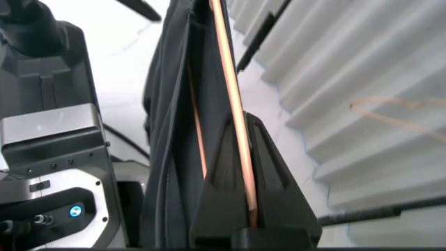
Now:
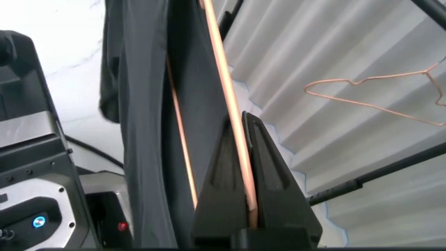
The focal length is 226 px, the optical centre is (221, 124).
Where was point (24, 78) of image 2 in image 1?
[73, 69]
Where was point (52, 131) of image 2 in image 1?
[94, 124]
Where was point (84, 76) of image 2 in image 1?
[121, 65]
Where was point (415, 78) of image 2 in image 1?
out of view
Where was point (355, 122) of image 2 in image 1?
[393, 140]
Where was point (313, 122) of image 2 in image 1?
[345, 134]
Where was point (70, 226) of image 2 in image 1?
[103, 220]
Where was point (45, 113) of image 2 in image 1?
[89, 105]
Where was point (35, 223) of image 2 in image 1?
[72, 212]
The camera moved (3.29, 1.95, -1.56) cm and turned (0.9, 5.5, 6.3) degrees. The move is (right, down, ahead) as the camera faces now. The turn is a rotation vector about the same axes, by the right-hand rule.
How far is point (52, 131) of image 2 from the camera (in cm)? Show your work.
Match in image 1: (94, 124)
Lens distortion: small
Corrected for the turn = (94, 124) rotated by (-0.9, -5.5, -6.3) degrees = (65, 144)
Shift in x = 65 − 52 = 13 px
Pixels from centre = 65 − 221 = -156 px
Depth = (focal length × move right − pixels from centre × move ahead) ÷ shift = (226 × 3.29 − (-156) × (-1.56)) ÷ 13 = (743.54 − 243.36) ÷ 13 = 500.18 ÷ 13 = 38.5 cm
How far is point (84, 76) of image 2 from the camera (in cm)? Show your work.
Match in image 1: (121, 65)
Lens distortion: small
Corrected for the turn = (121, 65) rotated by (-0.9, -5.5, -6.3) degrees = (88, 79)
Shift in x = 88 − 84 = 4 px, too small to triangulate
Estimated depth ≈ 128.0 cm
